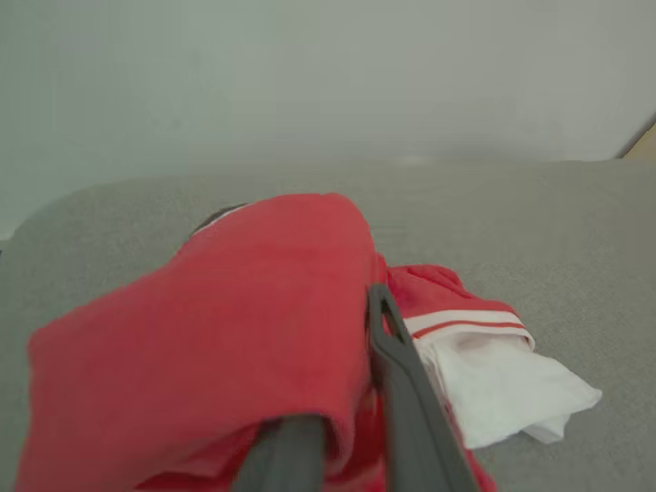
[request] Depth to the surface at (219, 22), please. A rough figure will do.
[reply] approximately 0.40m
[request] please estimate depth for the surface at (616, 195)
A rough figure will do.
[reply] approximately 0.36m
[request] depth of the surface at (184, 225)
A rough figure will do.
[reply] approximately 0.26m
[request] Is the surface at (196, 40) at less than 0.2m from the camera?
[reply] no
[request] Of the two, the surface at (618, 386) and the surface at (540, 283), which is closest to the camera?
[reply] the surface at (618, 386)
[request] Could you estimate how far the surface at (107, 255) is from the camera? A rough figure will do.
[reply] approximately 0.24m
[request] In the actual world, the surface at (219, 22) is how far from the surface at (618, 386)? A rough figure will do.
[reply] approximately 0.50m
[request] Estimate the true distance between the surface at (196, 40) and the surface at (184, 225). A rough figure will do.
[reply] approximately 0.27m
